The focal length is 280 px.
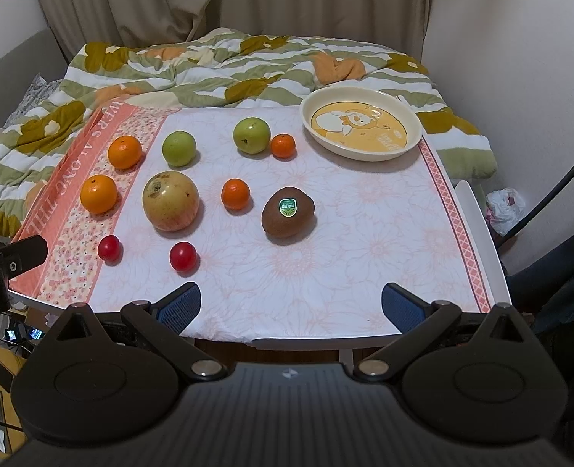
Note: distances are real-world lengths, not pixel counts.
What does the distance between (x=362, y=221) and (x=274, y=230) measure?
0.11 m

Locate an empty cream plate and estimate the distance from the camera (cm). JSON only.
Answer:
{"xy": [361, 124], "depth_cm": 44.6}

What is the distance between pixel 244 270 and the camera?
310 mm

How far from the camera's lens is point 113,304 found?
11.00 inches

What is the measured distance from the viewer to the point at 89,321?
0.07 m

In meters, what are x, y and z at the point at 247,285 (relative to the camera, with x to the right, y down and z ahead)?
(-0.042, 0.055, 0.299)

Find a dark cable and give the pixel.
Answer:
(555,192)

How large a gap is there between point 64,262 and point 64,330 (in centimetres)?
34.3

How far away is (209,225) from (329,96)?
0.32 m

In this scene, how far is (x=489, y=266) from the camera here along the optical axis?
0.28 meters

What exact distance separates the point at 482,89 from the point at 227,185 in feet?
3.37

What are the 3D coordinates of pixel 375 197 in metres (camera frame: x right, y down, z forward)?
(0.118, -0.048, 0.365)

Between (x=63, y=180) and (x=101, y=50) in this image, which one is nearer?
(x=63, y=180)

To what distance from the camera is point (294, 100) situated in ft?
2.55

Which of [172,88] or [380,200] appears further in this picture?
[172,88]

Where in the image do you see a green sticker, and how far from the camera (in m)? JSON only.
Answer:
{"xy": [287, 206], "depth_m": 0.307}

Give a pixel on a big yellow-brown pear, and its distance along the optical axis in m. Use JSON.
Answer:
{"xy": [171, 201], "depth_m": 0.301}

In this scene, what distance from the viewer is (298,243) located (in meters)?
0.33

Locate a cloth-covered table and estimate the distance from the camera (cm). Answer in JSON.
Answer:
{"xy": [361, 250], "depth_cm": 32.2}

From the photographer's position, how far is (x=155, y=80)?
0.91 m

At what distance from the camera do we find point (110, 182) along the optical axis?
0.34m

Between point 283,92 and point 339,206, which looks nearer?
point 339,206
